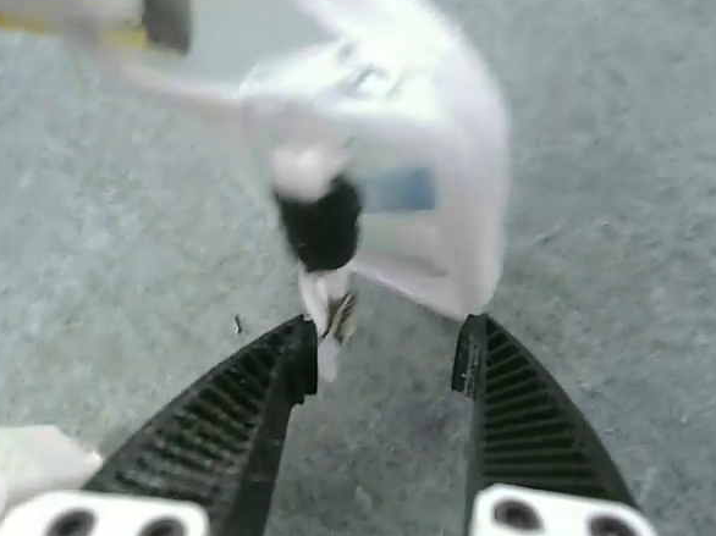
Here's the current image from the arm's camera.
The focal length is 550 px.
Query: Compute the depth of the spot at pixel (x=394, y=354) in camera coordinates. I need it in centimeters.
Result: 28.9 cm
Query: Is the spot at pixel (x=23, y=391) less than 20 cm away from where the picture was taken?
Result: Nope
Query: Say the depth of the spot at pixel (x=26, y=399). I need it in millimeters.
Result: 301 mm
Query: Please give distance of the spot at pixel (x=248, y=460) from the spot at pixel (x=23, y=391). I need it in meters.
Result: 0.268 m
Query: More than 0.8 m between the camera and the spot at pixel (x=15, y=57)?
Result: Nope
